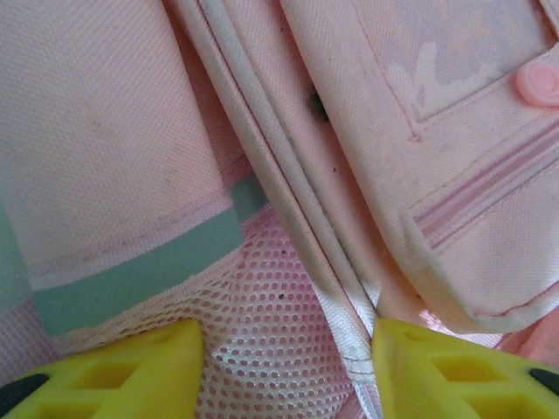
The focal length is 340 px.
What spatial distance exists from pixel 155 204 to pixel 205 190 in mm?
12

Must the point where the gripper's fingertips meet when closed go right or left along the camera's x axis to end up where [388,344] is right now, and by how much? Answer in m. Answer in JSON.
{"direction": "right", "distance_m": 0.024}

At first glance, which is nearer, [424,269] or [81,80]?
[81,80]

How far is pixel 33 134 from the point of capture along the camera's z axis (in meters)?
0.064

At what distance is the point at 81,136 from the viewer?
0.067 m

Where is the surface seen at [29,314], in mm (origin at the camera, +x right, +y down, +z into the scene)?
(-54, 23, 73)

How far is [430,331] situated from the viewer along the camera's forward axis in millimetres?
80

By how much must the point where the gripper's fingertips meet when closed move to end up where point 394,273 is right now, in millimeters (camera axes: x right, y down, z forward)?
(30, -17, 2)

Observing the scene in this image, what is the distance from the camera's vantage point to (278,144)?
8.2 centimetres

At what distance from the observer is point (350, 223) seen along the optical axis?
9.0 cm

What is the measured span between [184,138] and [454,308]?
0.270 feet

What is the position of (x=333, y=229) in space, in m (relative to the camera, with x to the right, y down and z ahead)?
(0.014, 0.005, 0.089)

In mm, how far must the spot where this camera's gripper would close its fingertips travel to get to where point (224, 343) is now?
16

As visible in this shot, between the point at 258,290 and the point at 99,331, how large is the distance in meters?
0.039

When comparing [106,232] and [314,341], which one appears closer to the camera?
[106,232]

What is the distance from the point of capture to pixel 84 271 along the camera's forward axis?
2.75 inches

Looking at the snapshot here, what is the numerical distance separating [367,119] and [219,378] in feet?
0.256

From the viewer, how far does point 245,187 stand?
93mm

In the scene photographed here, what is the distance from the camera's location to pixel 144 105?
0.237 feet

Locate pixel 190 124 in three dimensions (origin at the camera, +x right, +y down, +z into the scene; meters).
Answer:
(-0.021, -0.019, 0.079)

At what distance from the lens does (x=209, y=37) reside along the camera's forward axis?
3.00 inches

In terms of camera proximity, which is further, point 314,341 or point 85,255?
point 314,341

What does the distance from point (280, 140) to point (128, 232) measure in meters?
0.040

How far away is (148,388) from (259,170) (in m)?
0.052
